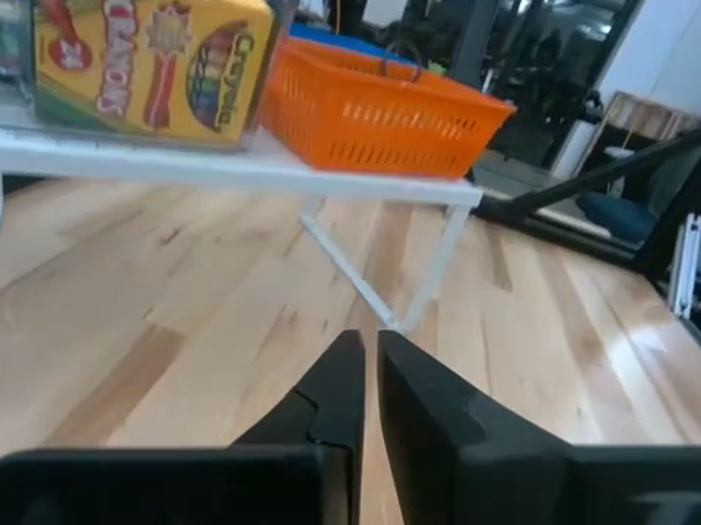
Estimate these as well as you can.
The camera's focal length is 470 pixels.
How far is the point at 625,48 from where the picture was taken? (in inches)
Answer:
The camera is 163.3 inches from the point at 625,48.
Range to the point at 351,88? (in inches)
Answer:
That's 10.1 inches.
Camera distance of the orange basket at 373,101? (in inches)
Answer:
About 10.5 inches.
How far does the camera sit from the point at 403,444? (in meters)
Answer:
That's 0.082 meters.
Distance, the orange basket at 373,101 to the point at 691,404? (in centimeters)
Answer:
It comes to 42.0 centimeters.
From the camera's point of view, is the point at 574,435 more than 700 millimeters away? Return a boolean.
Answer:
false
